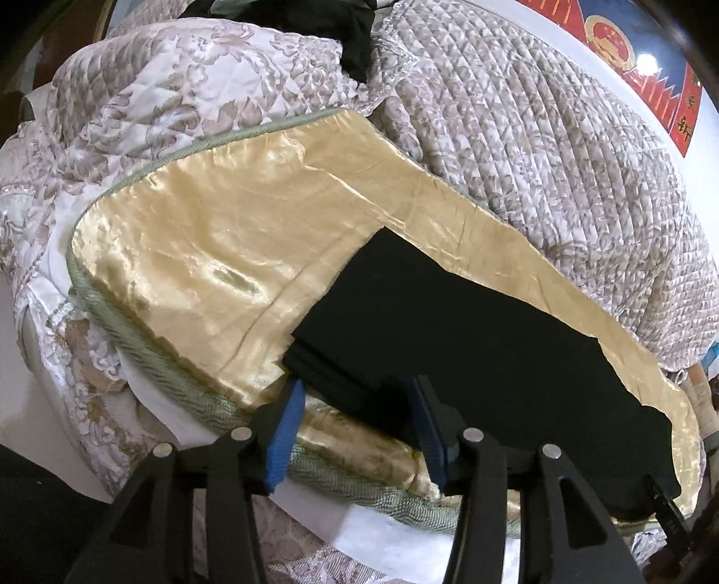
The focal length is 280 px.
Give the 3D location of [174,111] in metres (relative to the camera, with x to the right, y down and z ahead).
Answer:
(-0.150, -0.164, 0.147)

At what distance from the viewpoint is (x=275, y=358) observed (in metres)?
0.118

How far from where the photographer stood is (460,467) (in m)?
0.066

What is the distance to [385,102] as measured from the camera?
0.405 m

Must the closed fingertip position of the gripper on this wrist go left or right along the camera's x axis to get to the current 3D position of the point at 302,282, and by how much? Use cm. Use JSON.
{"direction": "left", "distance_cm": 3.0}

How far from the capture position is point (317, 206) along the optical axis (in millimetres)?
216

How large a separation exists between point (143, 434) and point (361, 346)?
4.52 inches

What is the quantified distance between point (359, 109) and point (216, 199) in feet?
1.254

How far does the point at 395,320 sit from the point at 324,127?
299 millimetres

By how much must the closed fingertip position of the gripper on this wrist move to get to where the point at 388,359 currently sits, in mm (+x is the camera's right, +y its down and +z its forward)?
(17, -9, 9)

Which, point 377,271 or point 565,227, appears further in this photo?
point 565,227

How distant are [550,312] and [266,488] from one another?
0.361 m

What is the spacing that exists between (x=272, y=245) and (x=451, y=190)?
38.2cm

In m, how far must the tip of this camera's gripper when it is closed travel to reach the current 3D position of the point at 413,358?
0.037

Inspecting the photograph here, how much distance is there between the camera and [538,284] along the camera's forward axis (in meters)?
0.333

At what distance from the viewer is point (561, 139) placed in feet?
1.183

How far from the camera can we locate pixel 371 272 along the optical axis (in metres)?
0.184

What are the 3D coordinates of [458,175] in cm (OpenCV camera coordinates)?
(19.5, -25.1, 45.1)

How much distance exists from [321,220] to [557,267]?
550 mm

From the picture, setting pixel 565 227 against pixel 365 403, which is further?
pixel 565 227

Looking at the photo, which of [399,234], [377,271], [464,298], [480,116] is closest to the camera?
[377,271]

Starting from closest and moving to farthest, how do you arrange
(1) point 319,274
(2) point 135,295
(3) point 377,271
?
(2) point 135,295 < (1) point 319,274 < (3) point 377,271

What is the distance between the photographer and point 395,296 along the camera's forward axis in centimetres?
17.6

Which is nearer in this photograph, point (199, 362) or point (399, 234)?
point (199, 362)

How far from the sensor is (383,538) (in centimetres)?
8.9

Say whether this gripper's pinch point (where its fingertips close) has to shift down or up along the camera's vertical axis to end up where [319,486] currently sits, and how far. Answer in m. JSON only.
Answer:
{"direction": "down", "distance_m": 0.038}

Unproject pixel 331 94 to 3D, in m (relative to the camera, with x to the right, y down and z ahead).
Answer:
(-0.036, -0.324, 0.325)
